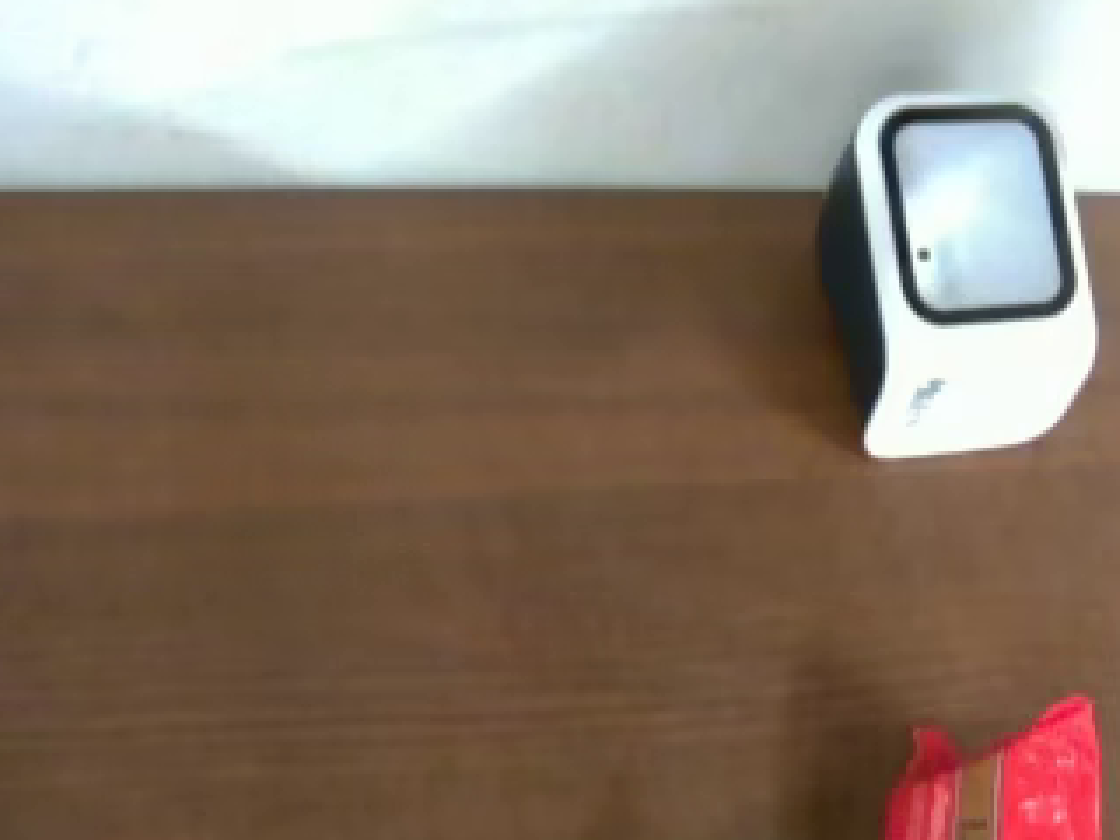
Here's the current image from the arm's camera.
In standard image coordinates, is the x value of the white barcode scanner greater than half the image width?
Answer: yes
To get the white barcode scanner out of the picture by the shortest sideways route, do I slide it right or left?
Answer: right
